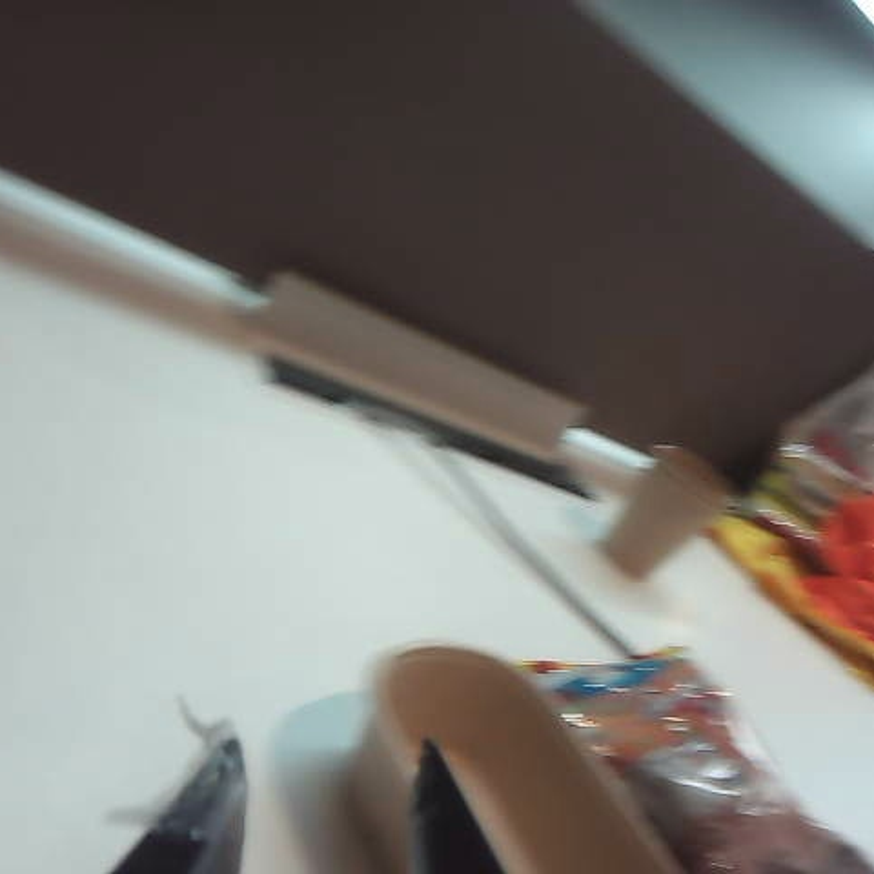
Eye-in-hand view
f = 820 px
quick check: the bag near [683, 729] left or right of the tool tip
right

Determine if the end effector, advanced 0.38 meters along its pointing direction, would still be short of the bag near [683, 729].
no

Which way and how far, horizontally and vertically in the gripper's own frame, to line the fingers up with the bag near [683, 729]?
0.131 meters to the right; 0.214 meters down

